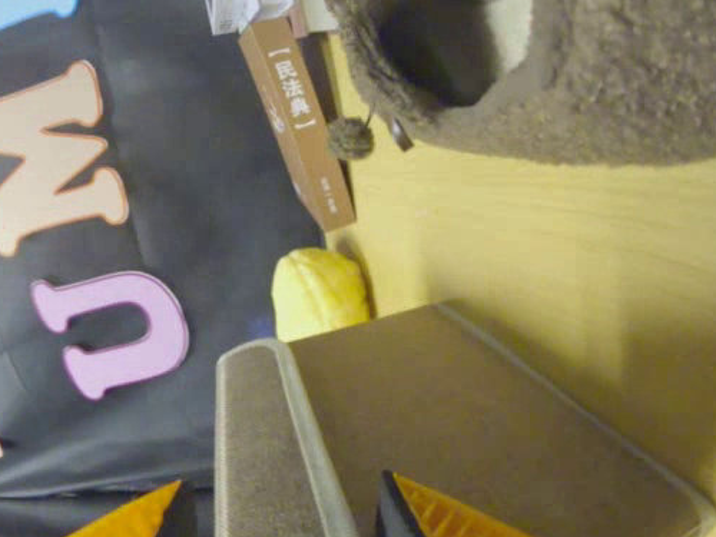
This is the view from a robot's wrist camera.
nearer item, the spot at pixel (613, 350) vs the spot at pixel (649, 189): spot at pixel (649, 189)
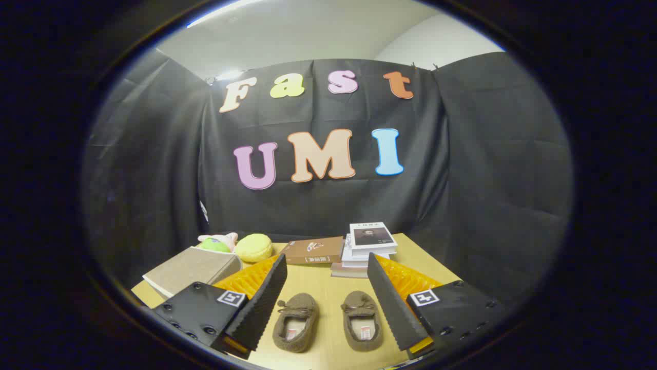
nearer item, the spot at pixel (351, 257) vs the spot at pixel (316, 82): spot at pixel (351, 257)
